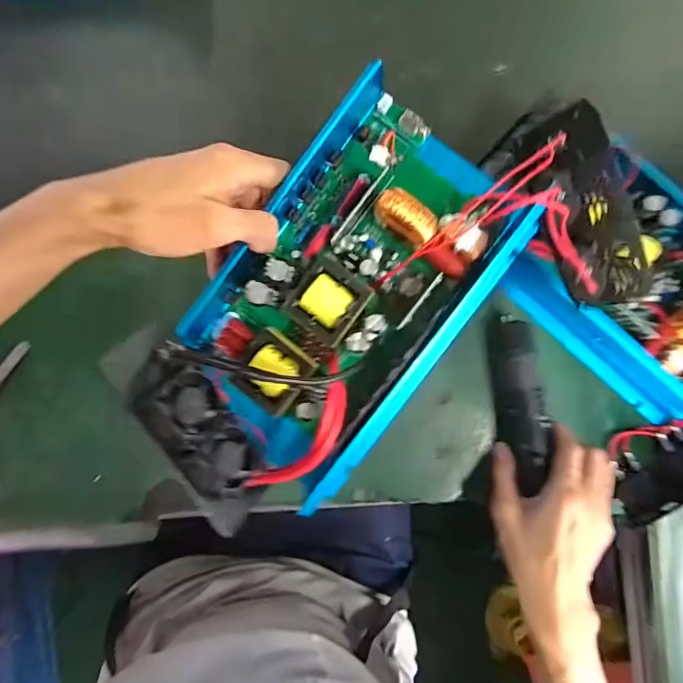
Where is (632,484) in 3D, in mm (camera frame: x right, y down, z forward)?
(270, 132, 414)

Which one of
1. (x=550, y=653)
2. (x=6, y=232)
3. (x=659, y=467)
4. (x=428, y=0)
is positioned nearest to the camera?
(x=6, y=232)

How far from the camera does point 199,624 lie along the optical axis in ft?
1.510

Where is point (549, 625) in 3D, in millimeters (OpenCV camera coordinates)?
(159, 217, 342)

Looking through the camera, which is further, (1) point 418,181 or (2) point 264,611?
(2) point 264,611

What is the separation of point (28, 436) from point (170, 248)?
29.6cm

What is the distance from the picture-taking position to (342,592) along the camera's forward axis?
508 millimetres

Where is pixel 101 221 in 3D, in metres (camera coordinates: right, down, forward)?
(-0.131, -0.065, 0.245)

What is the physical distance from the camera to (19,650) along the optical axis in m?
0.851

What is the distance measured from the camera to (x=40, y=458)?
42.9cm

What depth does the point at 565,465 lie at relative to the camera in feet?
1.236

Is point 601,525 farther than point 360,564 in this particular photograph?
No

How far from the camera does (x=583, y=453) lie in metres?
0.380

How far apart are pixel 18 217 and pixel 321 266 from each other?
0.554 feet

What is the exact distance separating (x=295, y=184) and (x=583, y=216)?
21.2cm

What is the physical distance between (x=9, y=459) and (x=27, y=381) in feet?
0.245

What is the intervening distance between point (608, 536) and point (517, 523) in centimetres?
7.6

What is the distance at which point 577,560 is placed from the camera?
0.352m

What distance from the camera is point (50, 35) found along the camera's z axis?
48.4 cm

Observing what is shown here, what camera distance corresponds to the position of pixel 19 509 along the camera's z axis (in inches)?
16.63

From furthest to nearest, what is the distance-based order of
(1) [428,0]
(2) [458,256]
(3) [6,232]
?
(1) [428,0] → (2) [458,256] → (3) [6,232]

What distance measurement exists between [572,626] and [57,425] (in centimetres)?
48.1

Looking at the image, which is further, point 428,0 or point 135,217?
point 428,0
